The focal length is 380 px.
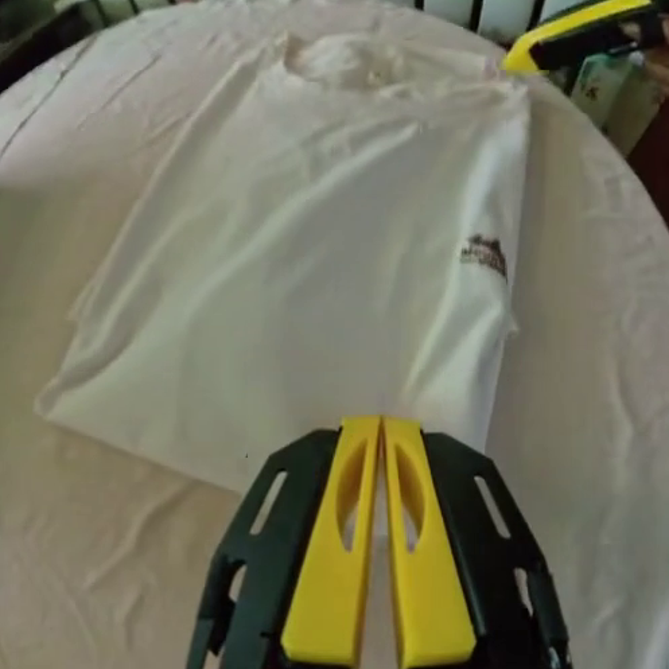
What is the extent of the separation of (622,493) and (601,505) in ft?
0.071

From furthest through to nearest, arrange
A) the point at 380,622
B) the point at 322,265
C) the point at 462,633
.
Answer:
1. the point at 322,265
2. the point at 380,622
3. the point at 462,633

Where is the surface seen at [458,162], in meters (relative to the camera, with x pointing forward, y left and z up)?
(0.272, -0.089, 0.136)

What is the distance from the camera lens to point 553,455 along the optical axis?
214mm

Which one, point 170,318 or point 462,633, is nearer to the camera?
point 462,633

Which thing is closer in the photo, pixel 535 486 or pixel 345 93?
pixel 535 486

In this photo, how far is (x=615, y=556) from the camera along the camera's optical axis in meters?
0.180

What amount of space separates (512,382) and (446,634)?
20.6 centimetres

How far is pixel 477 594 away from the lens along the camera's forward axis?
0.191ft

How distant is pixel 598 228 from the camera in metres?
0.284

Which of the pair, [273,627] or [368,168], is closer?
[273,627]

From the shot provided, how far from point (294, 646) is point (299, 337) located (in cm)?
19.5

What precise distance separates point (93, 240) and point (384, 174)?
0.797 ft

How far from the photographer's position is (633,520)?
189mm

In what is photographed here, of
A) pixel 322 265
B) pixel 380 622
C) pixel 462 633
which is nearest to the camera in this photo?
pixel 462 633

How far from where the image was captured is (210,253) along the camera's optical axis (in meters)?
0.266

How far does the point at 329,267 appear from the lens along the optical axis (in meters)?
0.253

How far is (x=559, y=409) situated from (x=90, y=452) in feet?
1.092

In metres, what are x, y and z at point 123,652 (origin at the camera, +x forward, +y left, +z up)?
(0.173, 0.154, -0.199)

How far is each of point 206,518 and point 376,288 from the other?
0.179 metres

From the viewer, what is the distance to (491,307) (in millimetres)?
215

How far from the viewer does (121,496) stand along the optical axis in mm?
220

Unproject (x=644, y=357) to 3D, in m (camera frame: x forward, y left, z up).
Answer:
(0.240, -0.245, -0.005)
